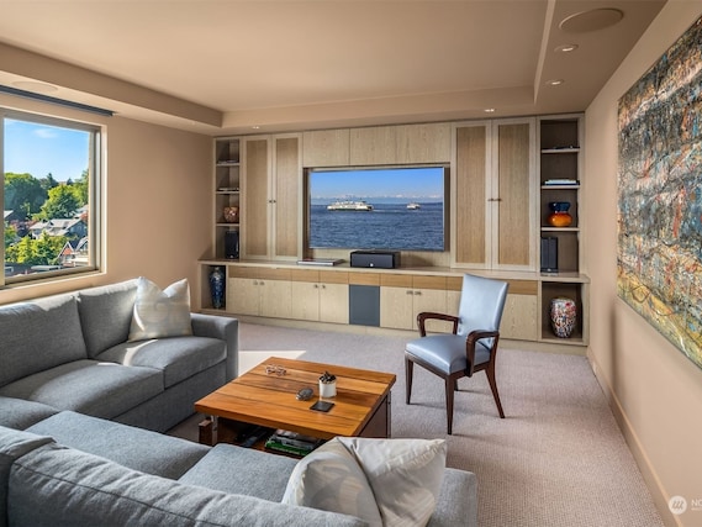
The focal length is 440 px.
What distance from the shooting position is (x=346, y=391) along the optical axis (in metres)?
2.37

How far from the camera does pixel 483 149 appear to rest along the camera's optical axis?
4666mm

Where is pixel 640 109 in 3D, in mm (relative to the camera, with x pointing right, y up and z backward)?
(1492, 792, -2221)

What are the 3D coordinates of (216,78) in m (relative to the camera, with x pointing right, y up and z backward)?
(-1.19, 1.64, -3.97)

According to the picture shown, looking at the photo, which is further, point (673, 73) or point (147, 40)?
point (147, 40)

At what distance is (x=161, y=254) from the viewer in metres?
5.15

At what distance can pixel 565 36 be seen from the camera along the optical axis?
7.93 feet

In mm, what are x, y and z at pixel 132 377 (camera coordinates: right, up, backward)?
(-1251, -652, -2580)

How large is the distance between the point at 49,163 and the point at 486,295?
3971 millimetres

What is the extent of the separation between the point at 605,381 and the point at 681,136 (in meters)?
2.19

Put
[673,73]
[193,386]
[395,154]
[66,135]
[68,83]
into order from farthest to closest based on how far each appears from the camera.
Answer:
[395,154] > [66,135] > [68,83] > [193,386] > [673,73]

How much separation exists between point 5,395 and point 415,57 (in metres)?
3.38

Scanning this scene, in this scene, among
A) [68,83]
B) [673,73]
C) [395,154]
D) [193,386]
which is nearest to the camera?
[673,73]

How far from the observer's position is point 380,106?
457 centimetres

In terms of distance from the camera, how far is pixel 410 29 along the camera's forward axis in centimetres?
285

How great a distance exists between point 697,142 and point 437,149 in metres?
3.43

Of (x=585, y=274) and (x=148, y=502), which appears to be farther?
(x=585, y=274)

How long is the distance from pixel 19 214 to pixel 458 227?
411cm

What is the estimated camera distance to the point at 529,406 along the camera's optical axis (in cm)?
309

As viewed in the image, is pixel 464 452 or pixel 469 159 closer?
pixel 464 452

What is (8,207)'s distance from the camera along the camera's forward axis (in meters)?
3.71

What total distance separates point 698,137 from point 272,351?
12.4ft

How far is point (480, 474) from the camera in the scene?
90.0 inches
